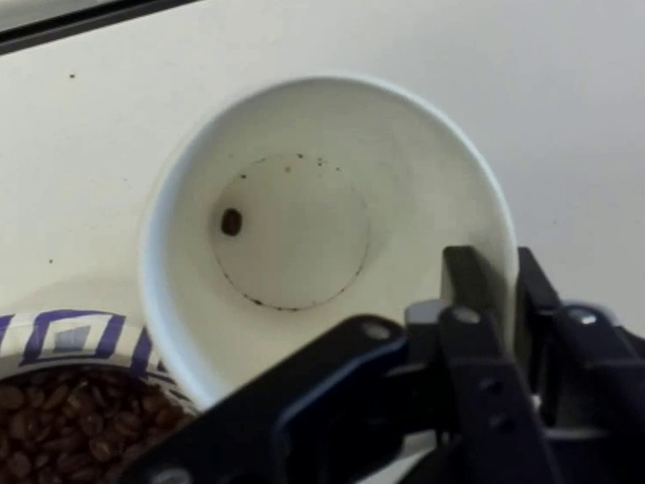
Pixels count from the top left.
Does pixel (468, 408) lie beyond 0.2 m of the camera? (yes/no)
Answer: No
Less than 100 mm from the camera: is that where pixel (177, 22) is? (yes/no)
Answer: No
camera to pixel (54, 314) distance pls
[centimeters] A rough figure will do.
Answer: 21 cm
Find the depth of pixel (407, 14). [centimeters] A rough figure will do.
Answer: 26 cm
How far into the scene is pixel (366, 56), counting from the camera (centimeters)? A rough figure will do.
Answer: 26 cm
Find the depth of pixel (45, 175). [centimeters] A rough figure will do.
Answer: 24 cm
